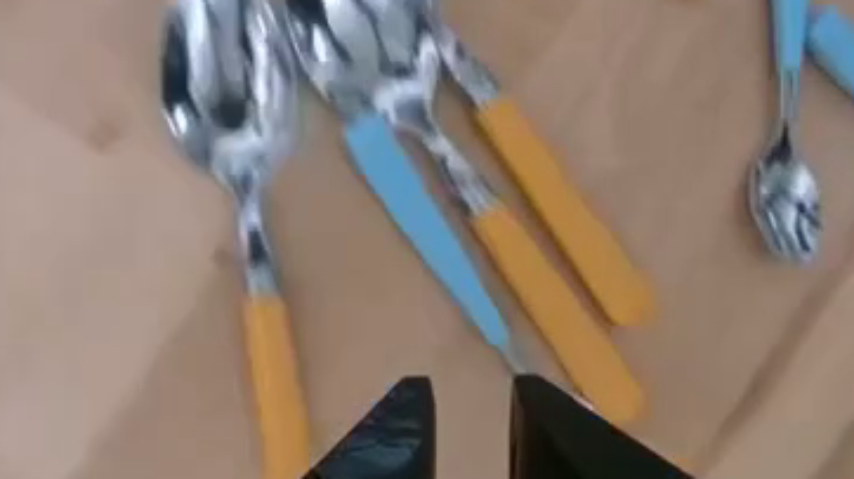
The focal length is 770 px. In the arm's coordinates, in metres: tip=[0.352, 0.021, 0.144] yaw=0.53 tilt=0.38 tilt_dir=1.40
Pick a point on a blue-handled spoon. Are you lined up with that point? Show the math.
Blue-handled spoon: pixel (423, 215)
Going straight down, the gripper lands at: (311, 317)
Gap right in the picture: about 0.036 m
Gap up in the picture: about 0.033 m
Picture right, in the arm's axes = (cos(yaw), sin(yaw)) = (cos(0.53), sin(0.53)) = (0.863, 0.506)
Picture up, in the arm's axes = (-sin(yaw), cos(yaw)) = (-0.506, 0.863)
Move = gap right * picture right + gap up * picture up = 0.036 * (0.863, 0.506) + 0.033 * (-0.506, 0.863) = (0.014, 0.047) m
New position = tip + move = (0.352, 0.021) + (0.014, 0.047) = (0.366, 0.068) m
Length of the move = sqrt(0.014^2 + 0.047^2) = 0.049 m
Lined up (within 0.02 m)? 0.049 >= 0.02, so no
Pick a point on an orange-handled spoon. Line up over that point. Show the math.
Orange-handled spoon: pixel (248, 185)
Going straight down, the gripper lands at: (311, 317)
Gap right in the picture: about -0.020 m
Gap up in the picture: about 0.043 m
Picture right, in the arm's axes = (cos(yaw), sin(yaw)) = (cos(0.53), sin(0.53)) = (0.863, 0.506)
Picture up, in the arm's axes = (-sin(yaw), cos(yaw)) = (-0.506, 0.863)
Move = gap right * picture right + gap up * picture up = -0.020 * (0.863, 0.506) + 0.043 * (-0.506, 0.863) = (-0.039, 0.027) m
New position = tip + move = (0.352, 0.021) + (-0.039, 0.027) = (0.313, 0.048) m
Length of the move = sqrt((-0.039)^2 + 0.027^2) = 0.047 m
Lined up already (within 0.02 m)? 0.047 >= 0.02, so no
